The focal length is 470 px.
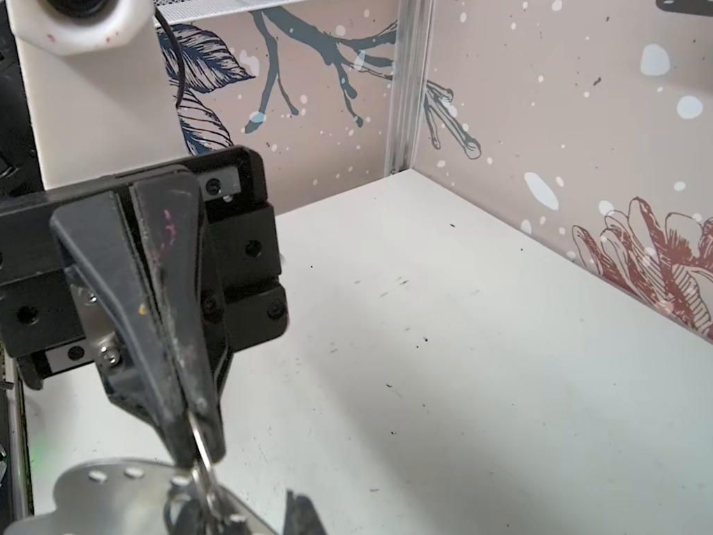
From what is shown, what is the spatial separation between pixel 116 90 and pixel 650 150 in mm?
666

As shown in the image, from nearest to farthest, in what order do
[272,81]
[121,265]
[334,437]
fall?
[121,265], [334,437], [272,81]

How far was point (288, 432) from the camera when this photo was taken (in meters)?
0.479

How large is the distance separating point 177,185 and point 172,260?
1.25 inches

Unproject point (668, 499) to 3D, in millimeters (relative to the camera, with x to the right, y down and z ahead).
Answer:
(252, 182, 476)

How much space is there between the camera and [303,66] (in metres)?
0.756

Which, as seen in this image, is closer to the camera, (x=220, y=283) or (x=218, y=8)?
(x=220, y=283)

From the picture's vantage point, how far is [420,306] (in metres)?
0.636

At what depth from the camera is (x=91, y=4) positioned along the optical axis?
0.112 meters

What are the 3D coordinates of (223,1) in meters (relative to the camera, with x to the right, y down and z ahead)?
(-0.170, -0.319, 0.570)

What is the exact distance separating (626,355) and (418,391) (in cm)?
23.5

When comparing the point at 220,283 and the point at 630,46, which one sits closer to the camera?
the point at 220,283

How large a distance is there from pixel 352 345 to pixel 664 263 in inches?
15.59

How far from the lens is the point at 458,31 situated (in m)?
0.791

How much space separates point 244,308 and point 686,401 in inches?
21.17

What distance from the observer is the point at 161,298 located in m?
0.110

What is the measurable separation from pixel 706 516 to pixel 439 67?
64.7 centimetres

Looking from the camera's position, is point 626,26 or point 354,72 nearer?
point 626,26

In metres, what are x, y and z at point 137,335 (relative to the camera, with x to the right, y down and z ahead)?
(-0.050, 0.015, 0.101)

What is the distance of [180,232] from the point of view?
0.412 feet

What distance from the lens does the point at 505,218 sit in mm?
838

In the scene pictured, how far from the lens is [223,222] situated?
172mm

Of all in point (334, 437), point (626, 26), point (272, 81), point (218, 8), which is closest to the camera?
point (334, 437)
